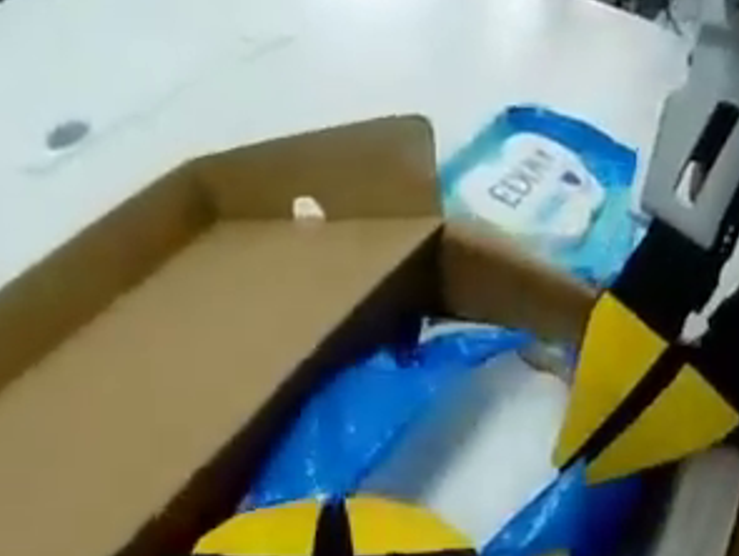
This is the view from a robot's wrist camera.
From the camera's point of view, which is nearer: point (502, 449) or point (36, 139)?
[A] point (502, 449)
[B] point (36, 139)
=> [A]
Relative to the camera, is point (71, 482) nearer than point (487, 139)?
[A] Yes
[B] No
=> [A]
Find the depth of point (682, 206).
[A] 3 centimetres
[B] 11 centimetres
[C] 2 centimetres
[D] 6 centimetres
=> [B]
